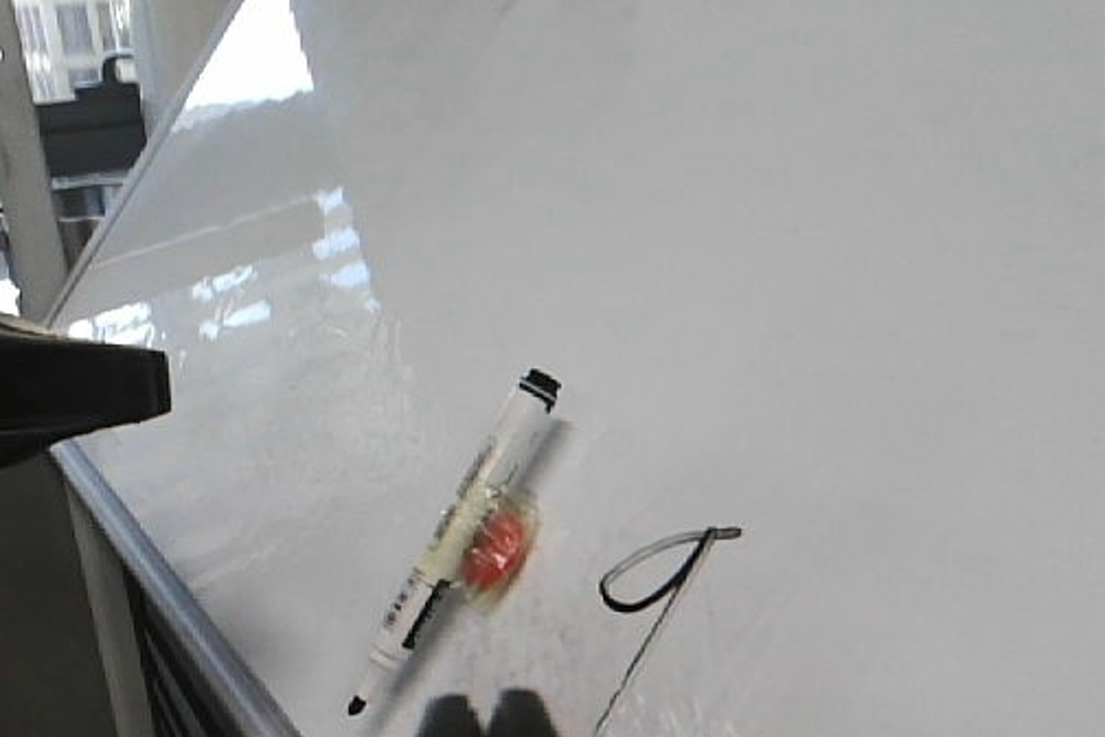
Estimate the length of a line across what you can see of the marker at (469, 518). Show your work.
Physical size ≈ 13.4 cm
Edges: (359, 712), (550, 376)
Apparent size = √((550 − 359)² + (712 − 376)²) = 386 px
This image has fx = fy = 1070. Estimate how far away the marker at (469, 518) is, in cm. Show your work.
Distance from the camera = focal length × physical size / apparent size = 1070 × 13.4 / 386 = 37.1 cm
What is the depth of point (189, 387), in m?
0.63
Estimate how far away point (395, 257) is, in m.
0.52
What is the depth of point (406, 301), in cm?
49.4
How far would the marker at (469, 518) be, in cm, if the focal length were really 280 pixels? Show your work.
Distance from the camera = focal length × physical size / apparent size = 280 × 13.4 / 386 = 9.7 cm
